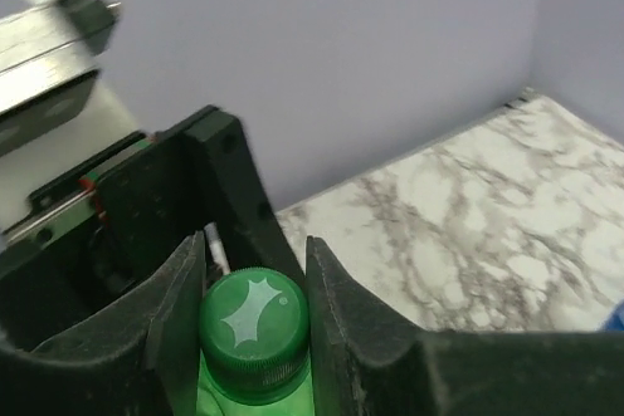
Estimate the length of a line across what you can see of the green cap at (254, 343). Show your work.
True size ≈ 3.4 cm
Endpoints: (254, 268), (254, 404)
Apparent size = 404 − 268 = 136 px
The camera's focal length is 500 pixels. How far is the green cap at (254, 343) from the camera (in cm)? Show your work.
Depth = focal length × true size / apparent size = 500 × 3.4 / 136 = 12.5 cm
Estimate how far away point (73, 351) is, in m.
0.068
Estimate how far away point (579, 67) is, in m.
0.764
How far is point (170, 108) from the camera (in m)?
0.643
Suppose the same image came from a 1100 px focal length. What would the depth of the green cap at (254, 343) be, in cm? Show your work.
Depth = focal length × true size / apparent size = 1100 × 3.4 / 136 = 27.5 cm
